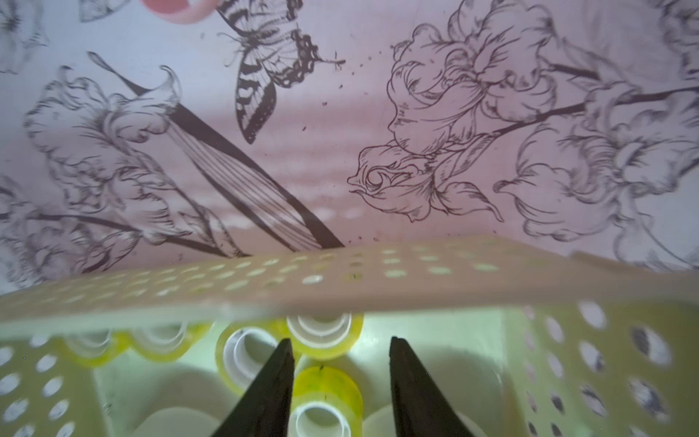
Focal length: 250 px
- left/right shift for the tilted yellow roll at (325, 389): Left 1.1 centimetres.
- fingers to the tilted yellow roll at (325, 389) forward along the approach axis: 2.1 centimetres.
